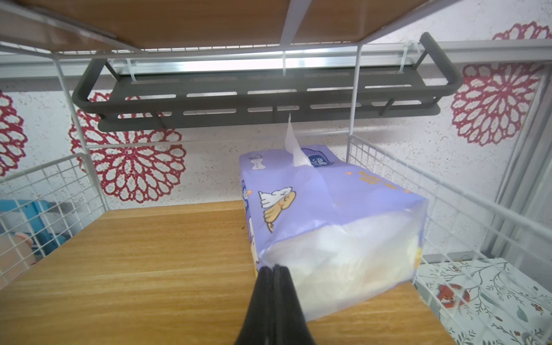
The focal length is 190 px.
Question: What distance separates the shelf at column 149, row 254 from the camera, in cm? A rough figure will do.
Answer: 18 cm or so.

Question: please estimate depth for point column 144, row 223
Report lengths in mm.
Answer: I'd say 220 mm.

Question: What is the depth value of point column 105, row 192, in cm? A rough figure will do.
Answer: 41 cm from the camera.

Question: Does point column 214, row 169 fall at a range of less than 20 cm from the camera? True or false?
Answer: false

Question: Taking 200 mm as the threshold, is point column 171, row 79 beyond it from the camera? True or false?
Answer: true

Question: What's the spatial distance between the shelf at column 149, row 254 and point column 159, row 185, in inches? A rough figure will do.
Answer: Around 11 in, point to point.

